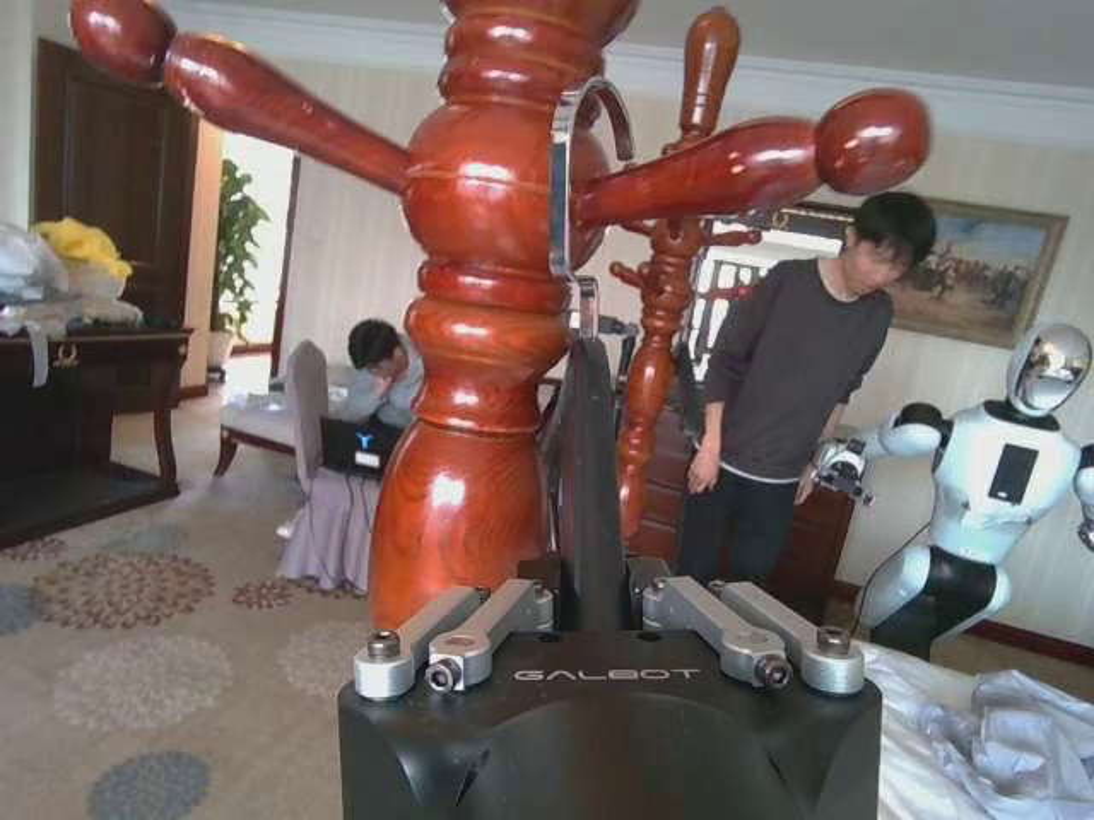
Before I do anything, I need to know how wide the grey garment at column 795, row 349 is. Report lengths in m. Tell me briefly.
Somewhere near 0.41 m.
depth from camera for the grey garment at column 795, row 349
Report lengths in m. Tell me briefly.
1.87 m from the camera.
